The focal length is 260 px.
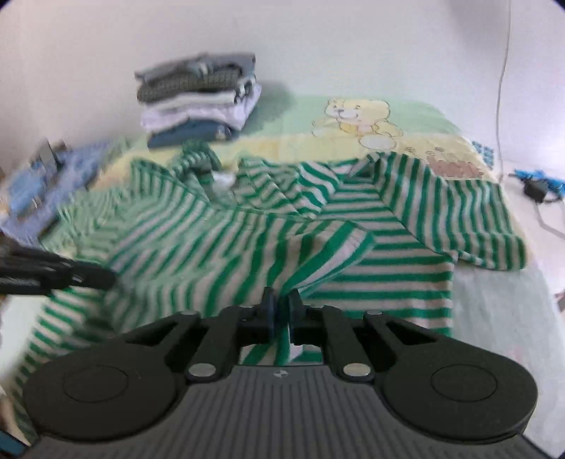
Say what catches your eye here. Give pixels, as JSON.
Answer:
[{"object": "blue patterned cloth", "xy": [46, 180]}]

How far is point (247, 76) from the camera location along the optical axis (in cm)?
45.3

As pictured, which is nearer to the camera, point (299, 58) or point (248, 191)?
point (248, 191)

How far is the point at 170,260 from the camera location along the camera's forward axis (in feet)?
0.69

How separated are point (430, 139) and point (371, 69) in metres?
0.27

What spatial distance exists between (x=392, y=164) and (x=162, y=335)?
0.34 meters

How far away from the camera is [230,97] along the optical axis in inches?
17.52

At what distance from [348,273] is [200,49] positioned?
66.2cm

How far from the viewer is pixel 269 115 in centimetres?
56.2

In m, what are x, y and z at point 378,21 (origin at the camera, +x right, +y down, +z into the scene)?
(0.224, -0.487, 0.441)

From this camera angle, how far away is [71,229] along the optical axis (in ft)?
1.10

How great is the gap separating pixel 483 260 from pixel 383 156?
19.3 centimetres

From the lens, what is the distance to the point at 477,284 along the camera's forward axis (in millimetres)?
201

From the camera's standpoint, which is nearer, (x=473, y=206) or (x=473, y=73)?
(x=473, y=206)

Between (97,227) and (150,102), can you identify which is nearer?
(97,227)

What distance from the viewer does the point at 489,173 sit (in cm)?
32.7

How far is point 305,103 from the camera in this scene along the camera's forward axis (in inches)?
23.18

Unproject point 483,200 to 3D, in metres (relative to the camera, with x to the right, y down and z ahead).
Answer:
(0.265, -0.040, 0.274)
